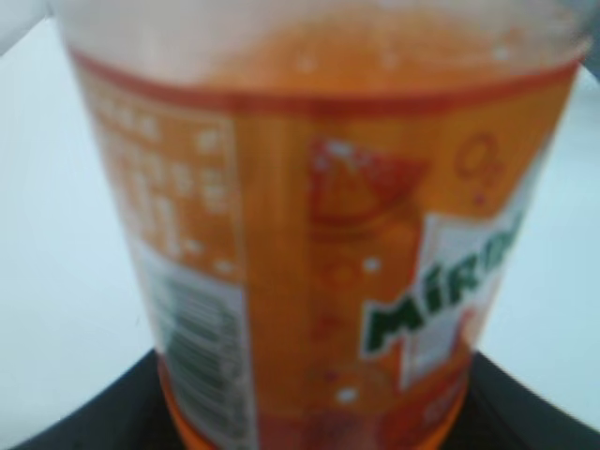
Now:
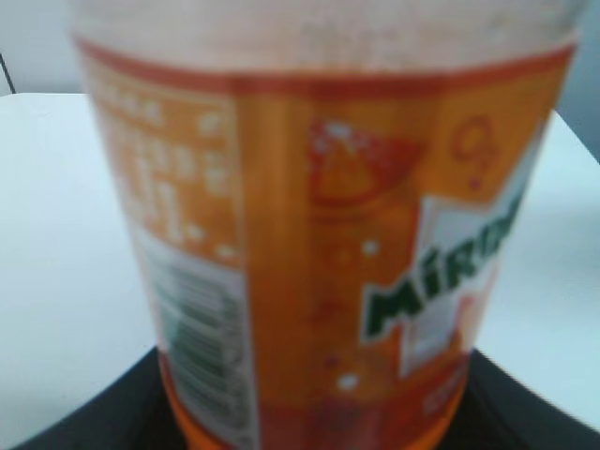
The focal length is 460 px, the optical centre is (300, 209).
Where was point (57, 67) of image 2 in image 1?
out of view
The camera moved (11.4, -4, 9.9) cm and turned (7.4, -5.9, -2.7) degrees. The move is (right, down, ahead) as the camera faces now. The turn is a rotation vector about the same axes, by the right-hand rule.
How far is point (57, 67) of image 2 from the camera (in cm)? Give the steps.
In image 1: out of view, so can't triangulate
Depth ≈ 54.7 cm
